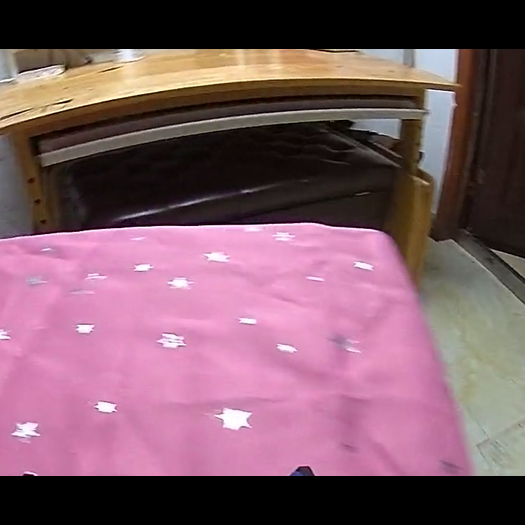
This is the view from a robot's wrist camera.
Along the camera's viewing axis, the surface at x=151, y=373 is 20cm out.
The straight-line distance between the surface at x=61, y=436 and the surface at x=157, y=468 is 5cm.
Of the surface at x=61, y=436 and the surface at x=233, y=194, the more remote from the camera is the surface at x=233, y=194.
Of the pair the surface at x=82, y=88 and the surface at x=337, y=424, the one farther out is the surface at x=82, y=88.
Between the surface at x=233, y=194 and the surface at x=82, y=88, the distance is 41cm.
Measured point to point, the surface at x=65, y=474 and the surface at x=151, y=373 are 6cm apart.
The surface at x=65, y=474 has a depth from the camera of 15cm.
